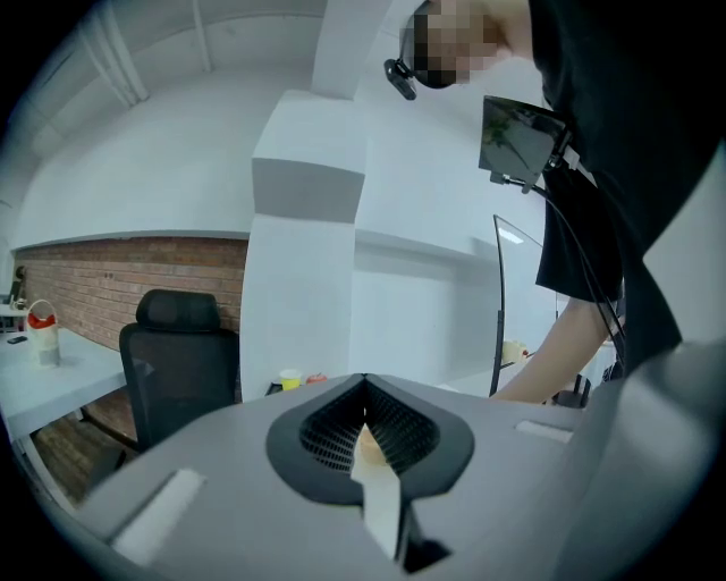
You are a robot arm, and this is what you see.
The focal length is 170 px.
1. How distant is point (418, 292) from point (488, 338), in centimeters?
78.5 cm
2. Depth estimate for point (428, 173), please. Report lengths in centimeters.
85.7 cm
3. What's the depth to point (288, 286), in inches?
23.3 in
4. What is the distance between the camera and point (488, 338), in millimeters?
1135 mm
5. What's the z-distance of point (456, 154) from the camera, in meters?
0.956 m
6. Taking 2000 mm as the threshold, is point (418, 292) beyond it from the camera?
No
